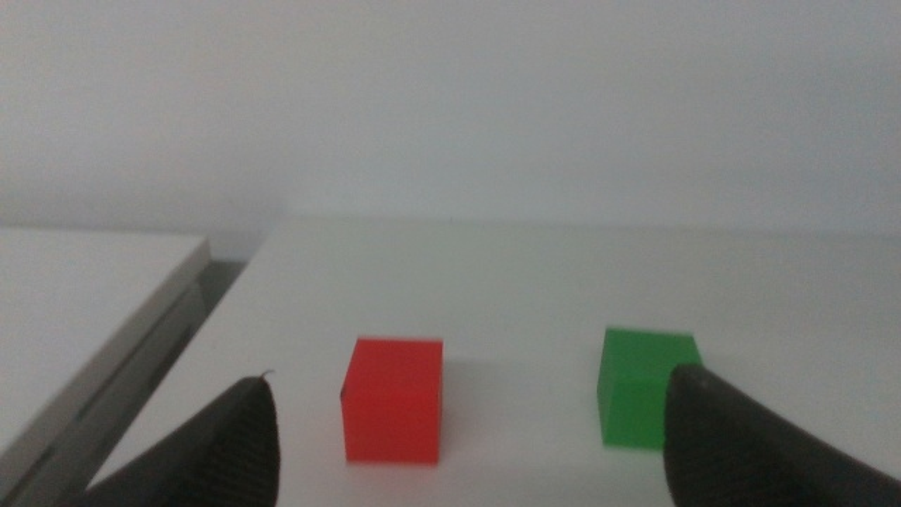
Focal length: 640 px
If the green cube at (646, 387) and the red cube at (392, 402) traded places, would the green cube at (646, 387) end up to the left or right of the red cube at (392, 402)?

left

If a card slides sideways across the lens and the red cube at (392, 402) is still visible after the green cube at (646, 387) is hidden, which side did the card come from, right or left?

right

